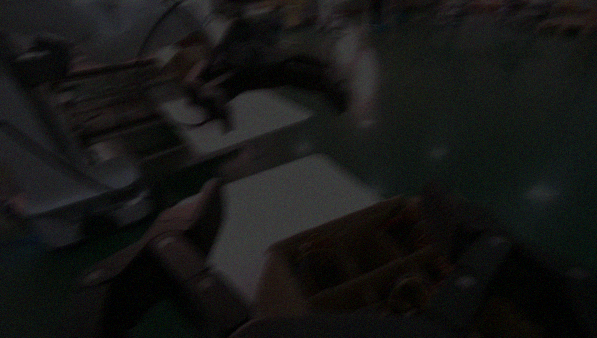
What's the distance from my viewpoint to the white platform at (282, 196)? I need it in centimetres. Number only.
98.6

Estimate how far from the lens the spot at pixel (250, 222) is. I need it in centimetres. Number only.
89.5

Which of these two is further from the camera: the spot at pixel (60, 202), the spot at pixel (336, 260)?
spot at pixel (60, 202)

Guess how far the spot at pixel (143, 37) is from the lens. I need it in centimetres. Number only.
52.8

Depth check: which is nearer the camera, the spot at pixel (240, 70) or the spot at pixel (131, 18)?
spot at pixel (240, 70)

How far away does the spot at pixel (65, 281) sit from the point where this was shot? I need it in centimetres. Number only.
154.2

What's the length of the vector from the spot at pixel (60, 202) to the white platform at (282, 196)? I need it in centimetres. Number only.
132.8

